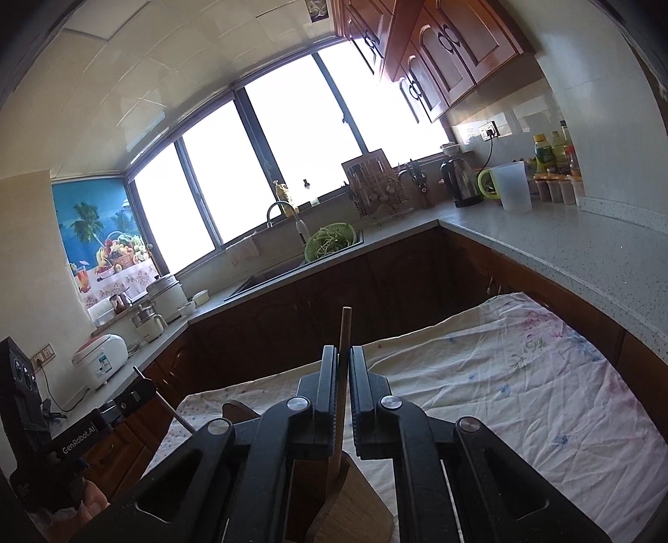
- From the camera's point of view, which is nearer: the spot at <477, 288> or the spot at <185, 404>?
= spot at <185, 404>
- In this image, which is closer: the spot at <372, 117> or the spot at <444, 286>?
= spot at <444, 286>
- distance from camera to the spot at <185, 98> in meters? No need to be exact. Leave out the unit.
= 1.30
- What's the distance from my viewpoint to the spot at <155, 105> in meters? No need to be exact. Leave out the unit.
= 1.13
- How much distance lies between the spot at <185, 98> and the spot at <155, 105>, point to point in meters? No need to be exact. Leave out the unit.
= 0.26
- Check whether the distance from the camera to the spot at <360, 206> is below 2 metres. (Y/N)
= Y
